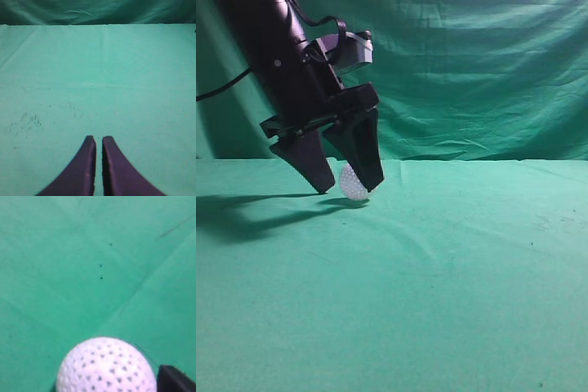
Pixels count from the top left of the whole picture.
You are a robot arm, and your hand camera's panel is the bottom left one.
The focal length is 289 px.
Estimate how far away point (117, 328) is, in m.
0.147
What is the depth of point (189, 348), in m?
0.152
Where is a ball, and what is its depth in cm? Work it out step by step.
Pixel: (107, 389)
Endpoints: (56, 389), (156, 389)
Apparent size = 156 - 56 = 100 px
Real size: about 3.7 cm
Distance = focal length * real size / apparent size = 289 * 3.7 / 100 = 10.7 cm
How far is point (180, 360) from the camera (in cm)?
15.1
